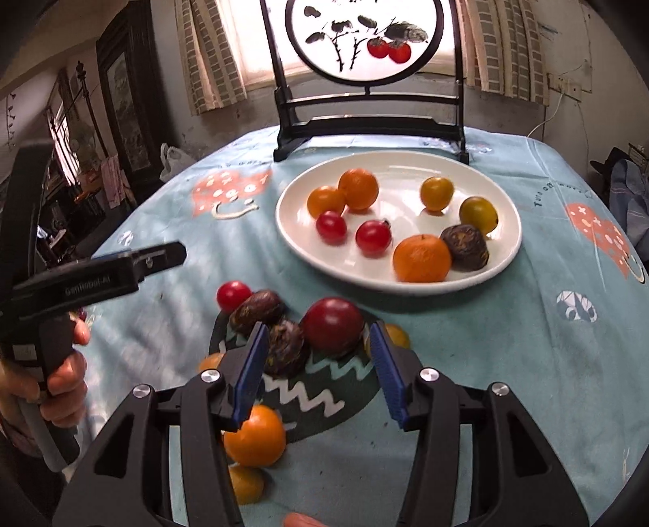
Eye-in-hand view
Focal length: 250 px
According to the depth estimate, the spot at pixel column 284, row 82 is 40.0 cm from the camera.
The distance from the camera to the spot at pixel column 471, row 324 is 15.7 cm.
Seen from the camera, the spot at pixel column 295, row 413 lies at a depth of 13.9 cm.
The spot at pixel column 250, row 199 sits 34.7 cm from the camera.
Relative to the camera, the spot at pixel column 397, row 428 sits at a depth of 12.0 cm.
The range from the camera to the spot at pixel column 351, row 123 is 42.5 cm.
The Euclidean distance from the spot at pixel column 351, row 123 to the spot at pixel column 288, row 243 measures 34.9 cm.
